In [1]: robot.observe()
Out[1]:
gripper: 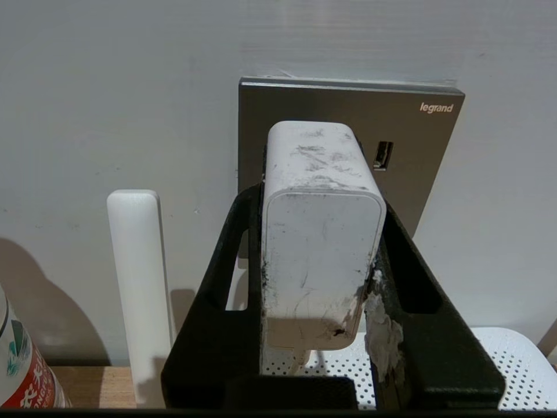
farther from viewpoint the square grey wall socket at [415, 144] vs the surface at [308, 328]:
square grey wall socket at [415, 144]
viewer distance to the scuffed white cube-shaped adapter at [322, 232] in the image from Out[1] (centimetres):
9
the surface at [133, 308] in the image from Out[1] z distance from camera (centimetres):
11
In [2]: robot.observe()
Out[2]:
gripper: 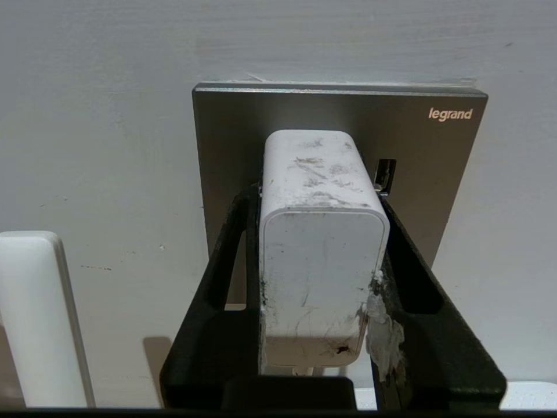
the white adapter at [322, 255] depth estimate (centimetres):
9
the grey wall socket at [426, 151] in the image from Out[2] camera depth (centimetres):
12
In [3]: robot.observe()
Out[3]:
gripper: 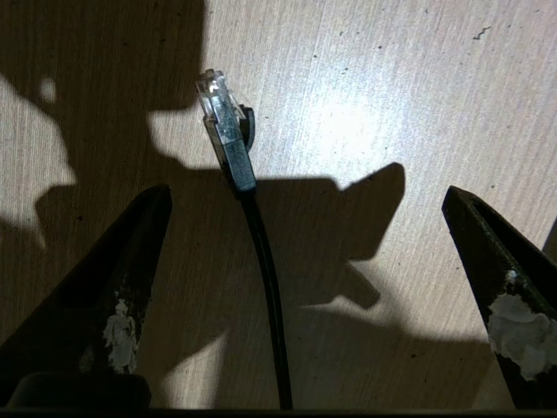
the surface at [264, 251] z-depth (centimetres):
14
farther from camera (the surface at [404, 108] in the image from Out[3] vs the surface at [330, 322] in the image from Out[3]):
surface at [330, 322] in the image from Out[3]
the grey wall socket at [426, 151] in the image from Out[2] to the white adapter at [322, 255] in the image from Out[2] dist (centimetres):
5
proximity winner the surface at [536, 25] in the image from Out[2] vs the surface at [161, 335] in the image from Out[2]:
surface at [536, 25] in the image from Out[2]
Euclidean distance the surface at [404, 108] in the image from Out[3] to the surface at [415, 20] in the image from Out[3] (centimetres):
3
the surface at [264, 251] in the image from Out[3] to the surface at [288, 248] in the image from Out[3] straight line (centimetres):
1
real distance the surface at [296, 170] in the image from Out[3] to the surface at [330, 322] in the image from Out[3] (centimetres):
7
